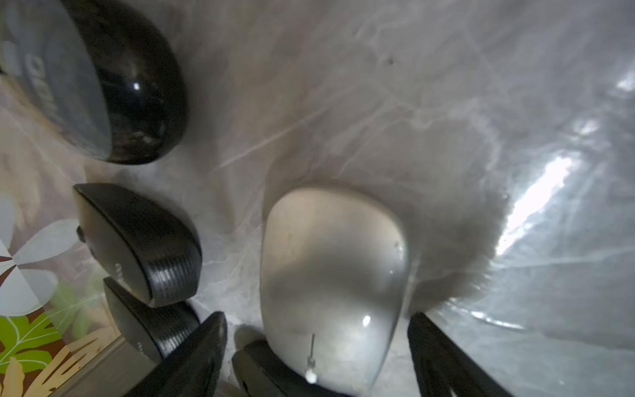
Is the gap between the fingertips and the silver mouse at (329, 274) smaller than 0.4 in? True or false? False
